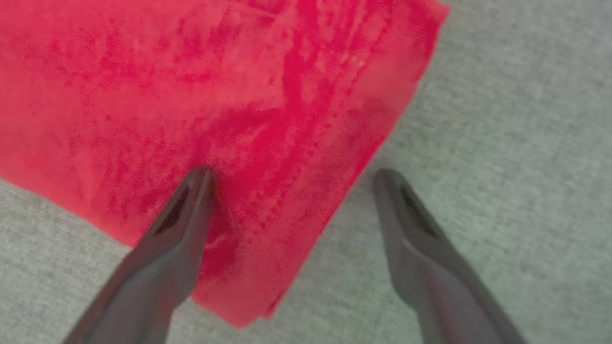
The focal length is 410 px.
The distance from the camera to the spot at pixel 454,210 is 4.2 in.
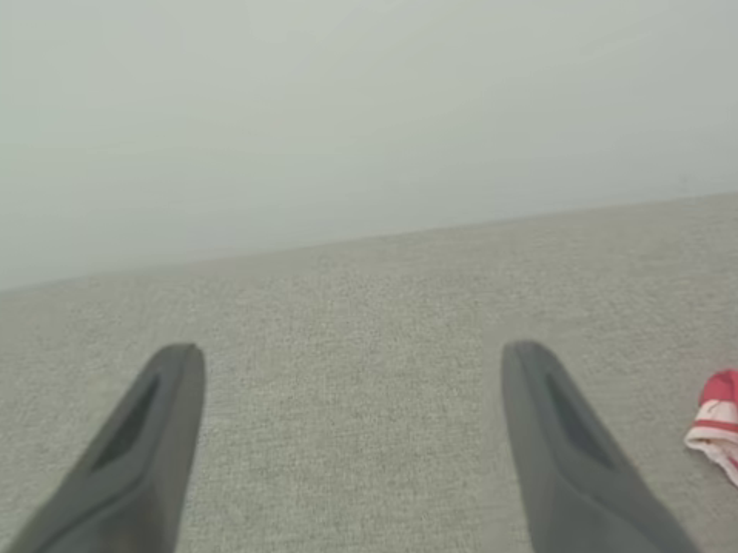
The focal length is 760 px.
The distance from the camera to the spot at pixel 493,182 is 25.4 in.
